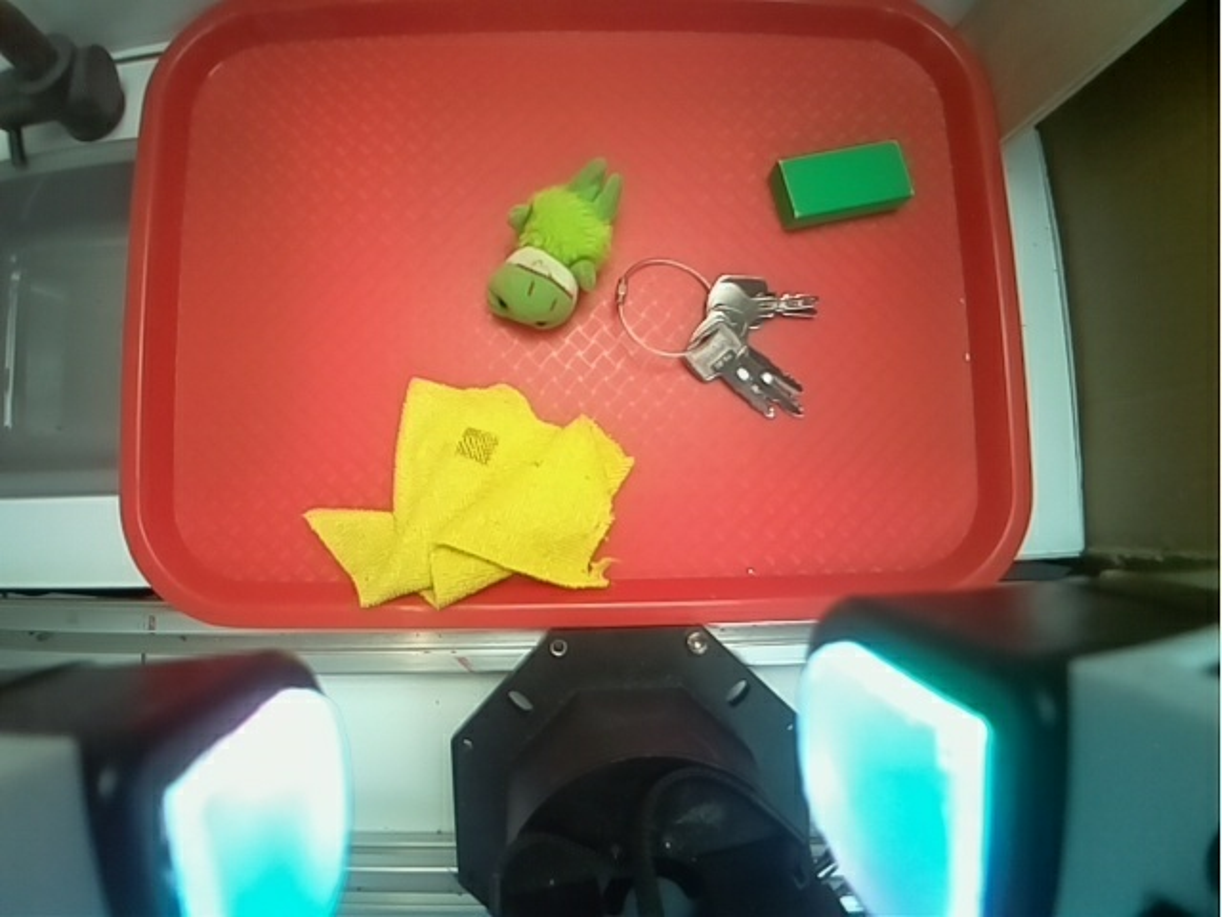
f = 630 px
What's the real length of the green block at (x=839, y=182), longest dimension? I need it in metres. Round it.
~0.06m
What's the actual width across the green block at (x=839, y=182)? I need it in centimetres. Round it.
~3cm
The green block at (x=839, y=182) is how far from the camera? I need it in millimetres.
~285mm
